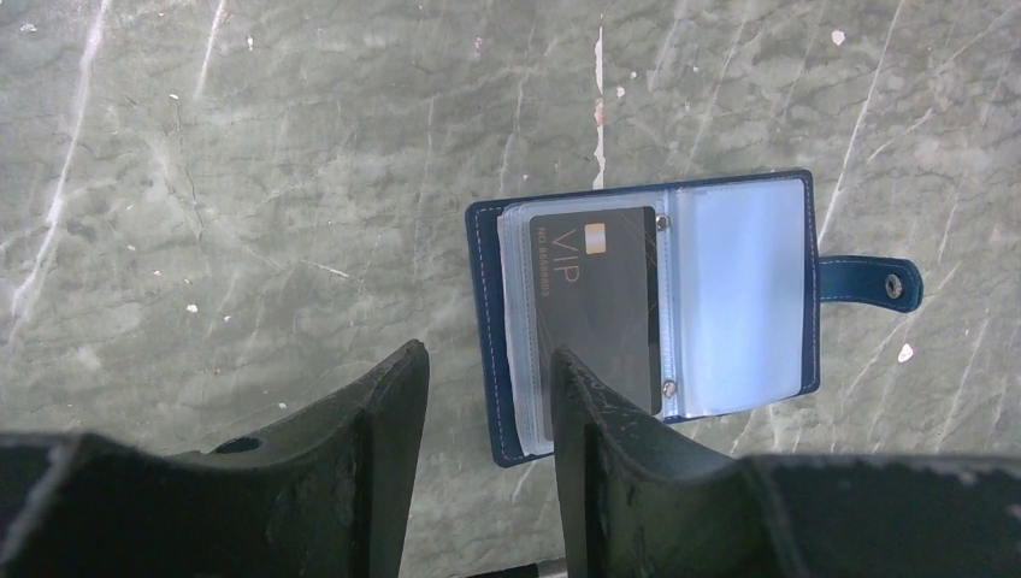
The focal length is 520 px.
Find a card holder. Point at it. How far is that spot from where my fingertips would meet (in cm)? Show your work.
Where the fingertips would meet: pixel (487, 353), depth ≈ 14.9 cm
Card holder: pixel (745, 279), depth ≈ 21.7 cm
Ahead = object depth - fingertip depth = 21.7 - 14.9 = 6.8 cm
Right of the fingertips ≈ 10.5 cm
Down from the fingertips ≈ -2.3 cm
Distance = √(ahead² + right² + down²) = √(6.8² + 10.5² + (-2.3)²) = 12.7 cm
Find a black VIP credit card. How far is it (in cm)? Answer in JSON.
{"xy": [594, 247], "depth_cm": 19.5}
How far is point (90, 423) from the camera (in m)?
0.169
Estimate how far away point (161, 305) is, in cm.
17.0
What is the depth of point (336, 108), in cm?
17.8
